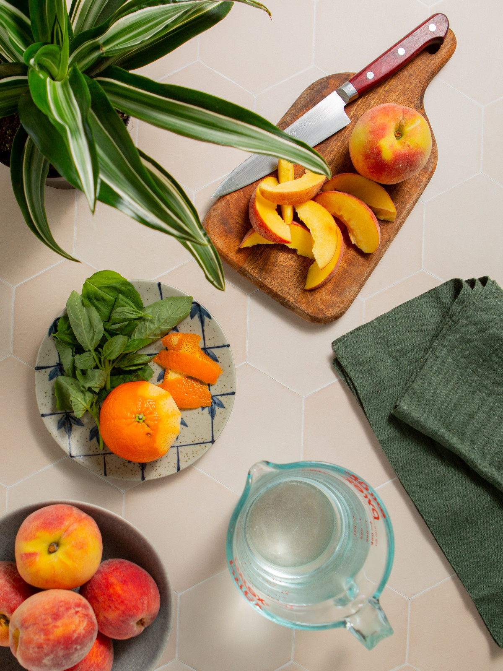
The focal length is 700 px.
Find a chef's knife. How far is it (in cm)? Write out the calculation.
Location: (338, 100)
Edge pixels: (213, 197), (447, 18)
Size in pixels = √((447 − 213)² + (197 − 18)²) = 295 px
Physical size ≈ 28.5 cm
Depth = focal length × physical size ÷ size in pixels = 700 × 28.5 ÷ 295 = 67.6 cm
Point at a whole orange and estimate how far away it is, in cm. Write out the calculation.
Location: (139, 421)
Edge pixels: (109, 394), (169, 448)
Size in pixels = √((169 − 109)² + (448 − 394)²) = 81 px
Physical size ≈ 6.8 cm
Depth = focal length × physical size ÷ size in pixels = 700 × 6.8 ÷ 81 = 58.8 cm
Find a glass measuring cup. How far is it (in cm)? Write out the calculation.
Location: (312, 548)
Edge pixels: (252, 466), (378, 641)
Size in pixels = √((378 − 252)² + (641 − 466)²) = 216 px
Physical size ≈ 18.3 cm
Depth = focal length × physical size ÷ size in pixels = 700 × 18.3 ÷ 216 = 59.3 cm
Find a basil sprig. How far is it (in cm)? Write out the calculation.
Location: (108, 340)
Edge pixels: (61, 409), (139, 295)
Size in pixels = √((139 − 61)² + (409 − 295)²) = 138 px
Physical size ≈ 12.3 cm
Depth = focal length × physical size ÷ size in pixels = 700 × 12.3 ÷ 138 = 62.4 cm
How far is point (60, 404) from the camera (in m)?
0.633
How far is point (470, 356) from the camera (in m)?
0.697
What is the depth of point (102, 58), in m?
0.505
